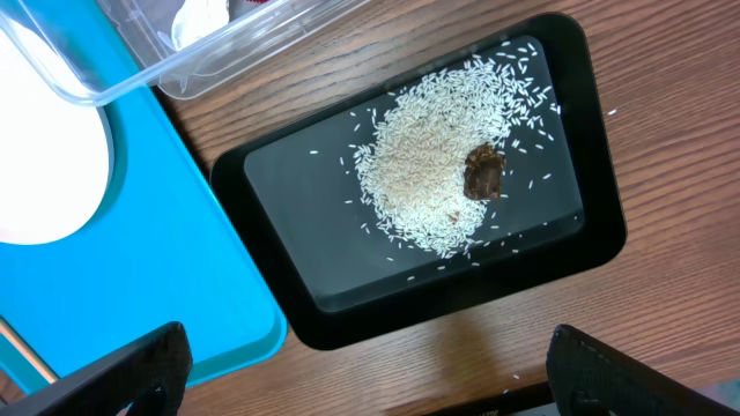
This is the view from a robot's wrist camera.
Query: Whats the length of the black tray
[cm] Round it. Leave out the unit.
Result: 28
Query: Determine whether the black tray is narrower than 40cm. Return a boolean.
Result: True
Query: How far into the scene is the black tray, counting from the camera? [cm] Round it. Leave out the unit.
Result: 35
